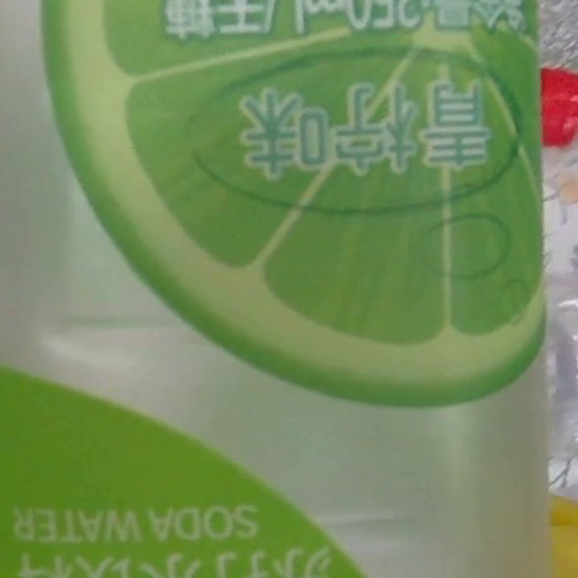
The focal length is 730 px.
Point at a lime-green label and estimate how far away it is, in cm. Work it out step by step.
Position in the image: (293, 88)
Edge pixels: (69, 159), (537, 147)
Apparent size = √((537 - 69)² + (159 - 147)²) = 468 px
Actual size ≈ 3.7 cm
Depth = focal length · actual size / apparent size = 730 · 3.7 / 468 = 5.8 cm
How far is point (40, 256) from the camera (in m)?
0.053
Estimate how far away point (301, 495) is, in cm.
5.3
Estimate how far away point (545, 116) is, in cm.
28.5
